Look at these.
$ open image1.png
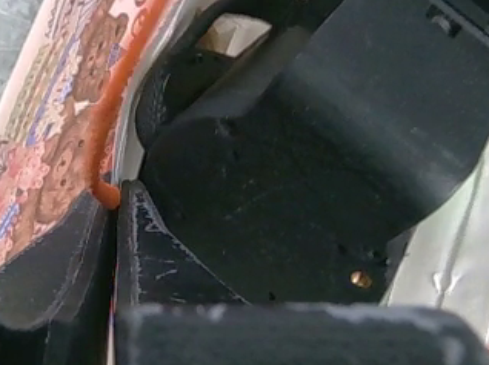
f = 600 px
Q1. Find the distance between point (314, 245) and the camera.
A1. approx. 11.8 cm

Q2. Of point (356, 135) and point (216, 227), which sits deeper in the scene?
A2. point (216, 227)

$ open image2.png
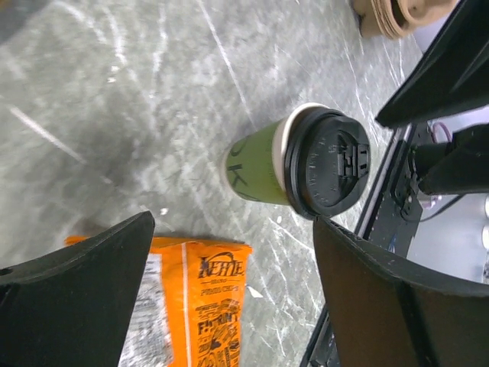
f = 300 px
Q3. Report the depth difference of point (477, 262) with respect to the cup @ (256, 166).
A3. approx. 50.2 cm

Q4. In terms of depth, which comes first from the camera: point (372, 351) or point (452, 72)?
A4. point (372, 351)

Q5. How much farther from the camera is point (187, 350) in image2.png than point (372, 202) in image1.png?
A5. 13.4 cm

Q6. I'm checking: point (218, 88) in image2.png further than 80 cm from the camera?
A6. no

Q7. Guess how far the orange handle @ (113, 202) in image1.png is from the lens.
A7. approx. 12.3 cm

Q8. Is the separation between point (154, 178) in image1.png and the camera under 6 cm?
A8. no

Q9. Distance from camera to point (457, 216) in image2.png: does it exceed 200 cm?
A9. no

